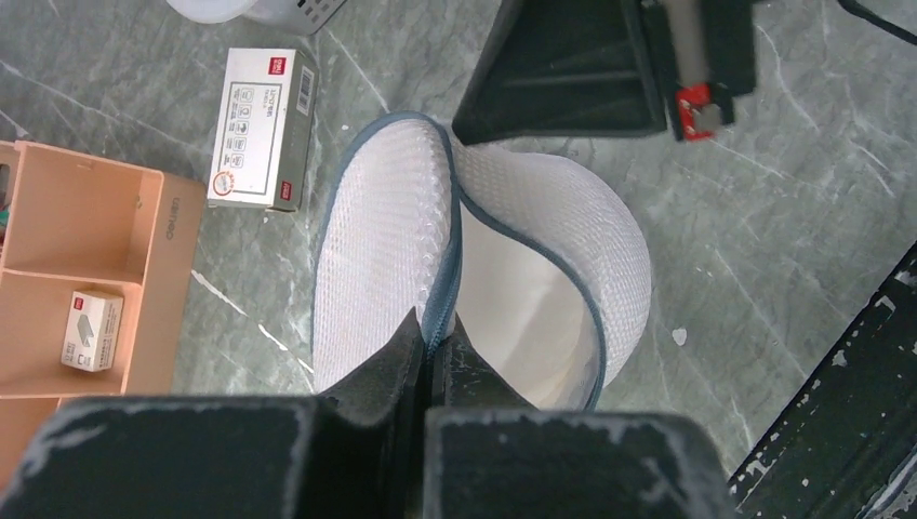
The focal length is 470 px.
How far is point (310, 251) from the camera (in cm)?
34.8
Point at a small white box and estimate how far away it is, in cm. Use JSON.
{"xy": [93, 321], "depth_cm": 33.3}
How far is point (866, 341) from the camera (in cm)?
27.1
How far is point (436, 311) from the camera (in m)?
0.13
